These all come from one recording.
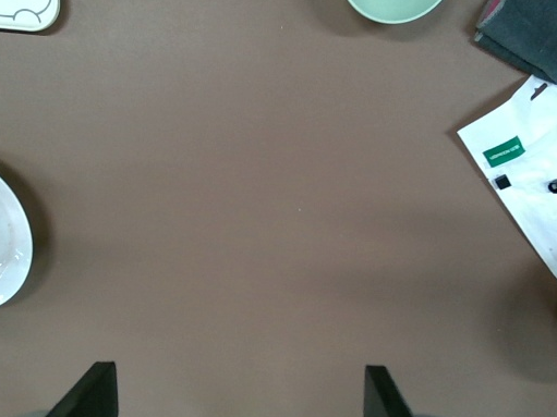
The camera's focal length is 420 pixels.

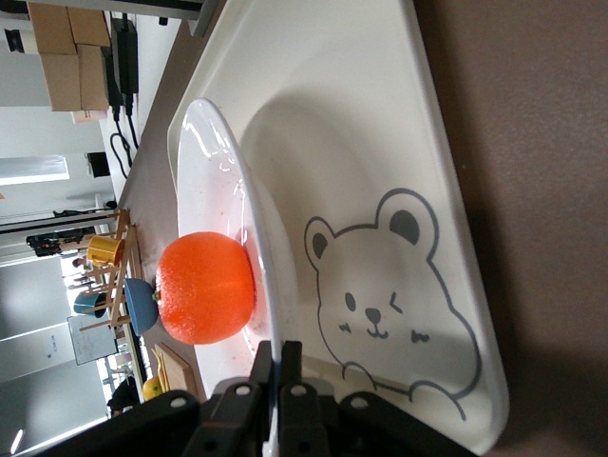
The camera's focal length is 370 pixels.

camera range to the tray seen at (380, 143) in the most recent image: 0.17 metres
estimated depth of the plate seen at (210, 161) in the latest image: 0.25 metres
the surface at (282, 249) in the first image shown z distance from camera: 0.55 metres
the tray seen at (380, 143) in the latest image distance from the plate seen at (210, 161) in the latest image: 0.13 metres
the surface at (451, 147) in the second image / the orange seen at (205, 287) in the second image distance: 0.15 metres
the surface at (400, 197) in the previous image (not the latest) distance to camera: 0.53 metres
